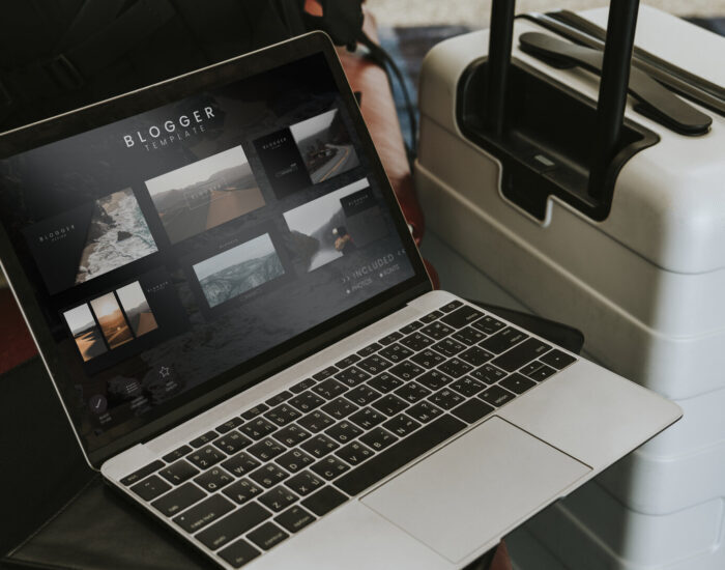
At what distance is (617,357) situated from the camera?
0.61m

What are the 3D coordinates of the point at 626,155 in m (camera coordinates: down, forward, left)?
(-0.09, 0.57, -0.18)

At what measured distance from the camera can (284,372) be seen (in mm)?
583

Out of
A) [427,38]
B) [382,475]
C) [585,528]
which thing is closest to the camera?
[382,475]

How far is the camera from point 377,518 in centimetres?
46

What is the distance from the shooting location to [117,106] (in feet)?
1.77

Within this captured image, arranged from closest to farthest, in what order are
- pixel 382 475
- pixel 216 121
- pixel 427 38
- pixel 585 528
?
1. pixel 382 475
2. pixel 216 121
3. pixel 585 528
4. pixel 427 38

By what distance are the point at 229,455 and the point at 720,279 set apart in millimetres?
334

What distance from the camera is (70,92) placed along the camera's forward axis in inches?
25.5

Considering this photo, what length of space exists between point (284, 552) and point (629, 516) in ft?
1.03

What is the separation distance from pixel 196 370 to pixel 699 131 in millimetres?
377

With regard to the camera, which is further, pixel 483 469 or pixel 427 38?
pixel 427 38

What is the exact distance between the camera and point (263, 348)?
22.9 inches

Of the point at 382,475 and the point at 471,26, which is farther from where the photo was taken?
the point at 471,26

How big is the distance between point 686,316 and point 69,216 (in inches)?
15.8

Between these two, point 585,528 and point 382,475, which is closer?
point 382,475

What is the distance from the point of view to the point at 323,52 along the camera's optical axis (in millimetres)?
619

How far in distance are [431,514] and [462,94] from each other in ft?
1.27

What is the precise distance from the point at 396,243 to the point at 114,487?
269 millimetres

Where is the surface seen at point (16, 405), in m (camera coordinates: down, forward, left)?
(0.09, 0.61, 0.25)

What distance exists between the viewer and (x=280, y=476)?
488 mm

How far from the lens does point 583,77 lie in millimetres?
674

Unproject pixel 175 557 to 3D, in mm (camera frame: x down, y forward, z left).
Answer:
(147, 459, 101)
